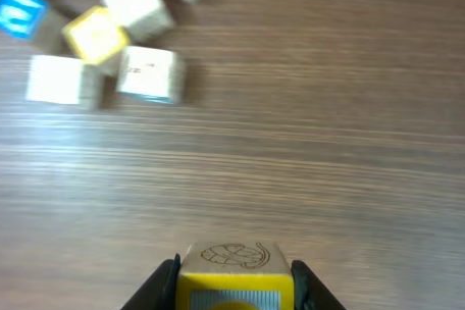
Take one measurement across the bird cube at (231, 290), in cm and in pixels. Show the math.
Physical size: about 2.9 cm
Opposite edges: (176, 290), (294, 290)
Size in pixels = 294 - 176 = 118 px
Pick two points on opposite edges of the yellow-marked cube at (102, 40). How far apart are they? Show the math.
Physical size: about 3.2 cm
Opposite edges: (81, 57), (120, 27)
Size in pixels = sqrt((120 - 81)^2 + (57 - 27)^2) = 49 px
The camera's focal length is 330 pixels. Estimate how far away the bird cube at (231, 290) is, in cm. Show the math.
Depth = focal length * physical size / size in pixels = 330 * 2.9 / 118 = 8.1 cm
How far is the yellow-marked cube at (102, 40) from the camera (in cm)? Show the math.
Depth = focal length * physical size / size in pixels = 330 * 3.2 / 49 = 21.6 cm
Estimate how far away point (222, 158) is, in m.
0.24
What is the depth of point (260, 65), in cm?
23.8
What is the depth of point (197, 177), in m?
0.24
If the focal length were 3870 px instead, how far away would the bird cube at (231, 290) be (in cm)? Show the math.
Depth = focal length * physical size / size in pixels = 3870 * 2.9 / 118 = 95.1 cm
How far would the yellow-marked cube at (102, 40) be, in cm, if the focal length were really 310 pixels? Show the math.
Depth = focal length * physical size / size in pixels = 310 * 3.2 / 49 = 20.2 cm
